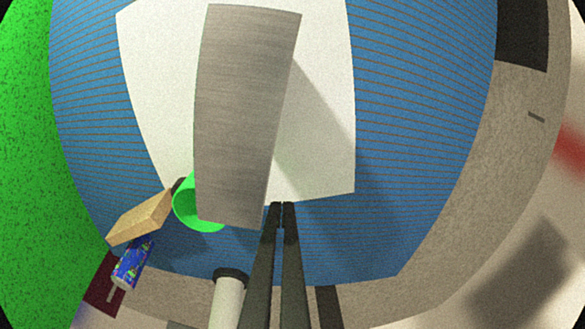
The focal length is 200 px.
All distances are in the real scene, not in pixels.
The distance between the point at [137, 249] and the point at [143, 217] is 14.4 cm.
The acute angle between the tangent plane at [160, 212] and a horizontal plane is 90°.
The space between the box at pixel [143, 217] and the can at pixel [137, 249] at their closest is 2.4 cm.
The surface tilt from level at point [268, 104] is 0°.
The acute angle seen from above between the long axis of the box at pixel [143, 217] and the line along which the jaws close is 24°.
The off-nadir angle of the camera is 29°.
